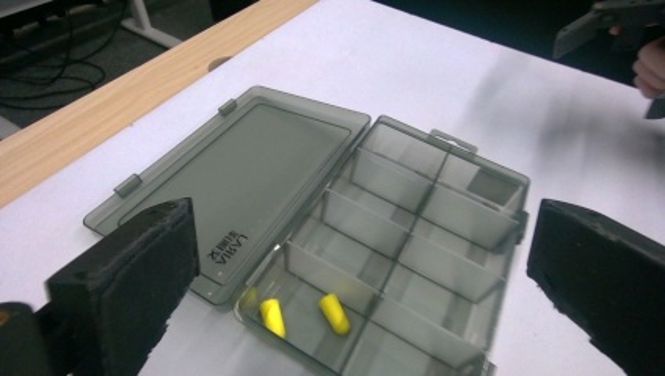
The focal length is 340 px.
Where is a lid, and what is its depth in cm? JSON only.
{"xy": [236, 168], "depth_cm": 29.2}
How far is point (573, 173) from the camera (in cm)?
33.2
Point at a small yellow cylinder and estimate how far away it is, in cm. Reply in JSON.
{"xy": [328, 303], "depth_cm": 21.6}
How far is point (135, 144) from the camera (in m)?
0.303
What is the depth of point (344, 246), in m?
0.256
